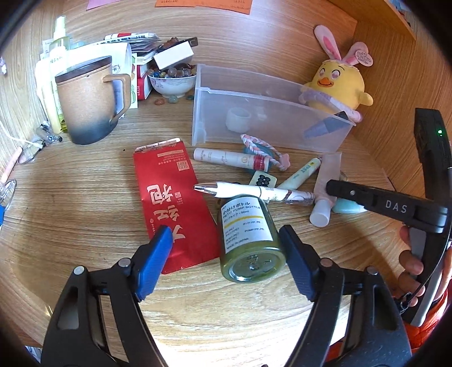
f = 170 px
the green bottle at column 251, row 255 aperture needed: 0.036 metres
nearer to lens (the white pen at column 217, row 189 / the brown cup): the white pen
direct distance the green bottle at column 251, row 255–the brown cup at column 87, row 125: 0.242 metres
